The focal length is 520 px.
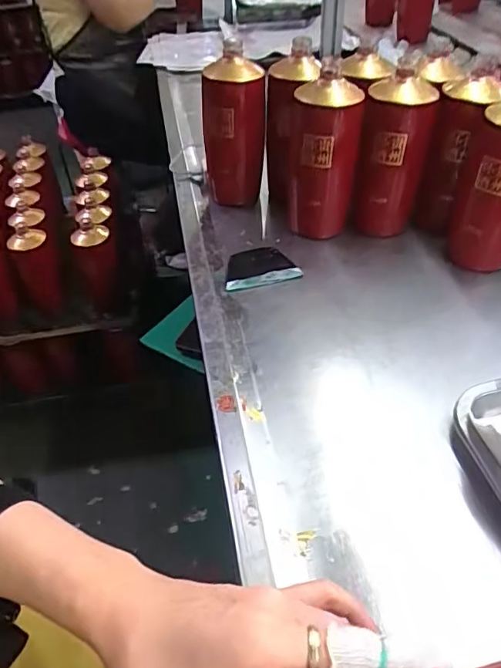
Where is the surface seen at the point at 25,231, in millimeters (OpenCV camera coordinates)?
(-444, -202, 1023)

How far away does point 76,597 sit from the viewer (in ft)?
0.87

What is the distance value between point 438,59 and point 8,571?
2.352ft

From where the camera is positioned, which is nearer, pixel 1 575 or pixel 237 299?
pixel 1 575

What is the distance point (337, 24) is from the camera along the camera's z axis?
4.153 ft

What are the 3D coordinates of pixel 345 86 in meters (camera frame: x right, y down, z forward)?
(0.109, -0.284, 0.594)

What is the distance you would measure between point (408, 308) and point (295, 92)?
0.29 m

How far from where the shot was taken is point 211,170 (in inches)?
31.13

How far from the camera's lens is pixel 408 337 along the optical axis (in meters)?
0.53

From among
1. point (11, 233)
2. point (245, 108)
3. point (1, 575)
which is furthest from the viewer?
point (11, 233)

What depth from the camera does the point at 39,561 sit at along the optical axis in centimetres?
28.1

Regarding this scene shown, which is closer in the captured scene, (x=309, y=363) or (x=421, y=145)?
(x=309, y=363)

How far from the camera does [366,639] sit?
0.778 feet

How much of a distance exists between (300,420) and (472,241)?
33.1cm

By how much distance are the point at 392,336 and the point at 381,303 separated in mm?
51

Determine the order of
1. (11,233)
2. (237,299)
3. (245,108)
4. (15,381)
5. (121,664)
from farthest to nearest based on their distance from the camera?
(15,381)
(11,233)
(245,108)
(237,299)
(121,664)

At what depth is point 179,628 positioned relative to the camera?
0.802 ft

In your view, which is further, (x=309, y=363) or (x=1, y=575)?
(x=309, y=363)

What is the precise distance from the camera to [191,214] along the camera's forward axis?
0.75 metres

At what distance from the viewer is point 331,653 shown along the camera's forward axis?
0.23m

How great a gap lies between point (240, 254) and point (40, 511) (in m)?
0.40

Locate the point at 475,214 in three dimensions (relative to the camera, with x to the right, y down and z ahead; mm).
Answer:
(262, -140, 603)

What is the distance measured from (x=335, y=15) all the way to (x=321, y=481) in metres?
1.23
